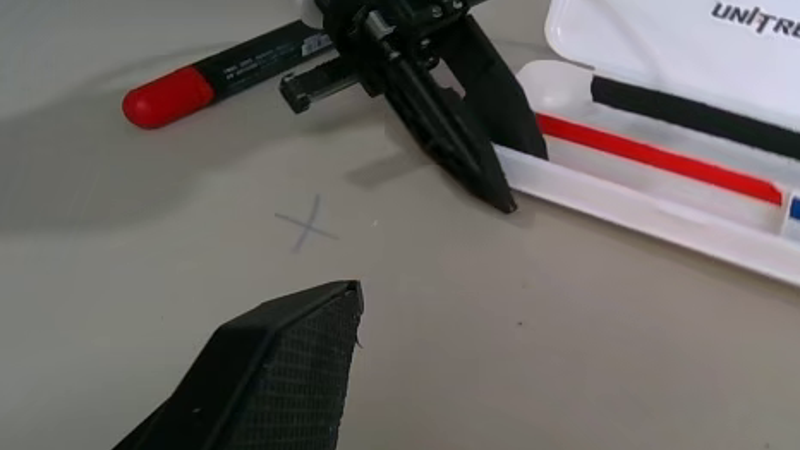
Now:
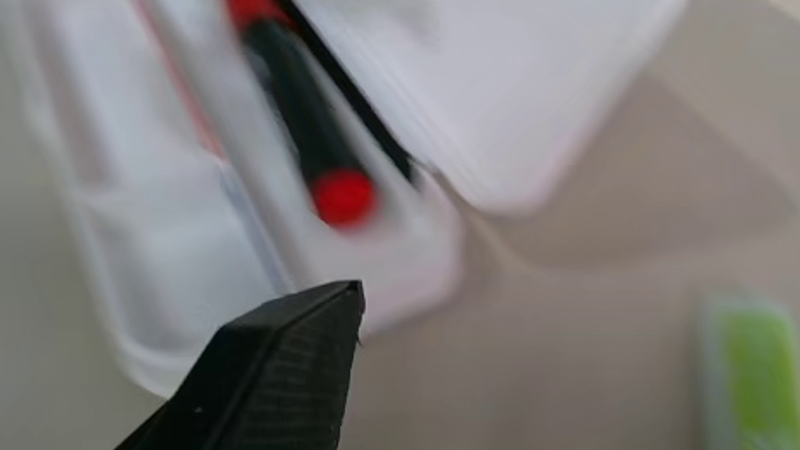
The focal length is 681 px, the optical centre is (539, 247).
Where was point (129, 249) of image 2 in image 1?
hidden
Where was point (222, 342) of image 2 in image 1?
on the gripper
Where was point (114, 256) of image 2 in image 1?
hidden
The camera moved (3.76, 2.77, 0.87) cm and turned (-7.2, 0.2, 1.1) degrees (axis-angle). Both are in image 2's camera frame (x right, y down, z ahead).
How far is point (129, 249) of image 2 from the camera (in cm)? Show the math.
In image 1: hidden, so can't triangulate
Depth by eye ≈ 17.6 cm
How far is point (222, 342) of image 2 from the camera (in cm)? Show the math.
In image 1: it moves with the camera, so can't triangulate
Depth by eye ≈ 7.2 cm
